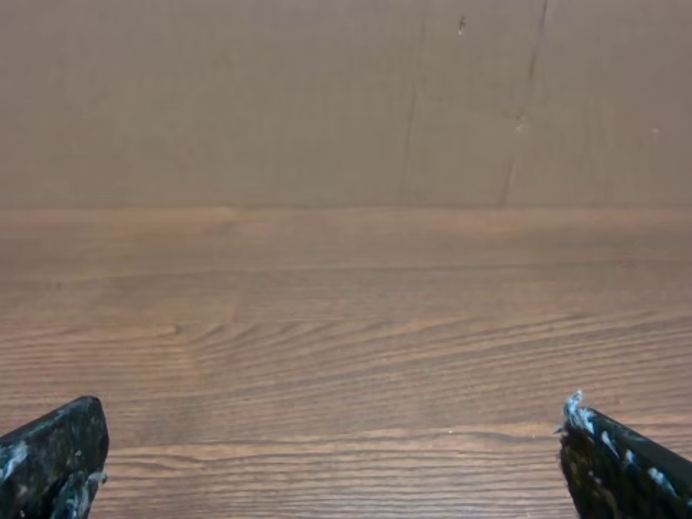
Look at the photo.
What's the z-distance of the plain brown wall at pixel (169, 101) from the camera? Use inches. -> Approx. 21.4 in
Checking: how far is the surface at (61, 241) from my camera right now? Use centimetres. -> Approx. 50.6 cm
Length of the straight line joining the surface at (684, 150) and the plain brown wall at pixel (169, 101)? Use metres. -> Approx. 0.687 m
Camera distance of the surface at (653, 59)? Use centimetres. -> Approx. 58.6 cm
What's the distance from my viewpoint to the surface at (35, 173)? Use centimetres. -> Approx. 56.4 cm
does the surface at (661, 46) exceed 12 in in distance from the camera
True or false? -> True
